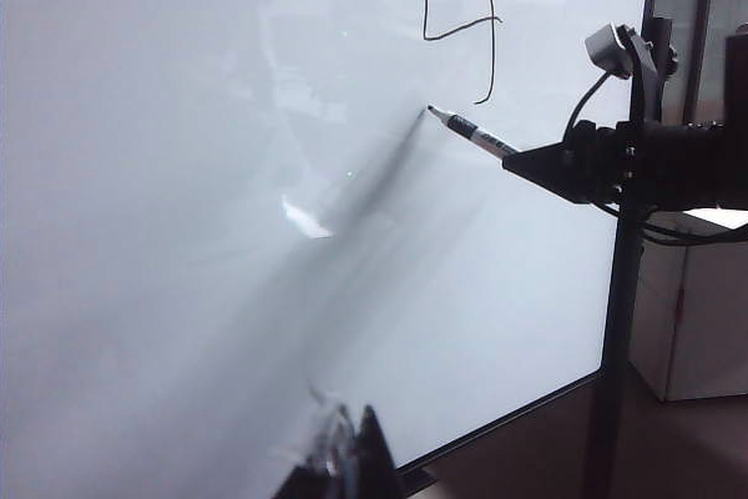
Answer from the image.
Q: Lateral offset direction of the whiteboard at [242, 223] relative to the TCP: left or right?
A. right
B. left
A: B
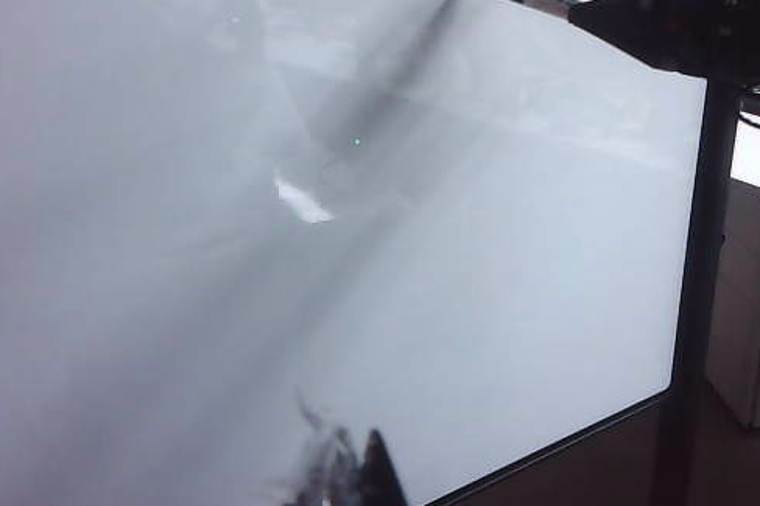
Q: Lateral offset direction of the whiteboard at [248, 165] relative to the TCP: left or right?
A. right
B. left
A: B
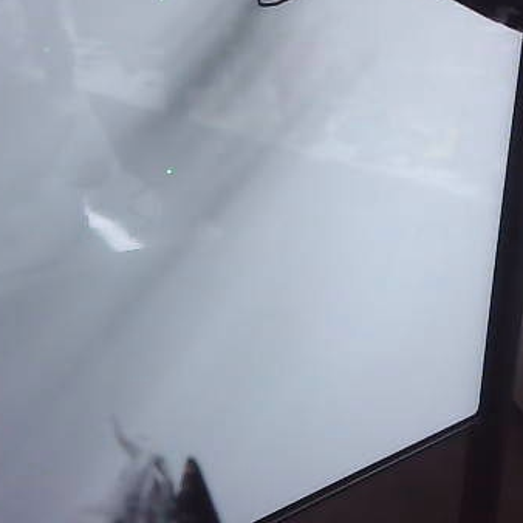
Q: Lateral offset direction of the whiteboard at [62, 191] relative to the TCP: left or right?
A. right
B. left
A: B
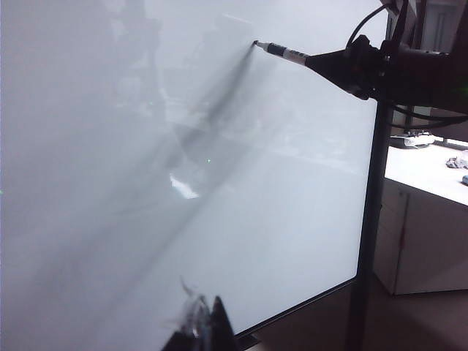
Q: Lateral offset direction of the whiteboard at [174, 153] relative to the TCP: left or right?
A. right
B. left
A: B
